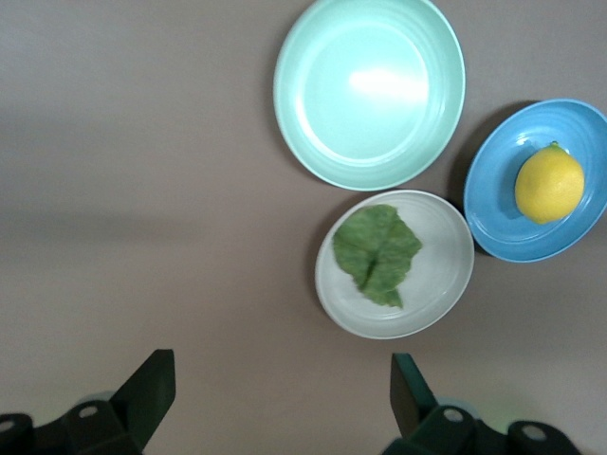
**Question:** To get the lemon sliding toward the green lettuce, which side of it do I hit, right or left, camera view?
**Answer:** Right.

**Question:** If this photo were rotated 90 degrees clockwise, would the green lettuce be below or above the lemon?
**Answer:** Above.

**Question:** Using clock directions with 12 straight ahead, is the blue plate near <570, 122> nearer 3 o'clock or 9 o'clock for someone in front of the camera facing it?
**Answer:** 9 o'clock.

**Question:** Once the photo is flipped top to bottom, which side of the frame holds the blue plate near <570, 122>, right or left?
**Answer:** Right.

